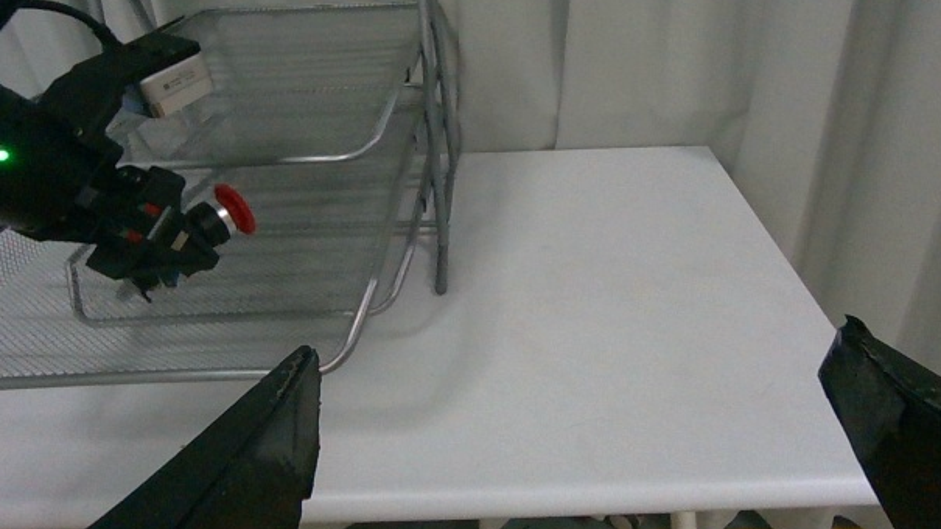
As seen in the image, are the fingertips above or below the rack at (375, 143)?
below
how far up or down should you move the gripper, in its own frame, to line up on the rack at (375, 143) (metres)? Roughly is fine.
down by 0.09 m
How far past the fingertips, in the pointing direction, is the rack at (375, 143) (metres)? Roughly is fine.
about 0.29 m
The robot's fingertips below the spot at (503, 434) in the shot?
nope
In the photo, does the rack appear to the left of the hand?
yep
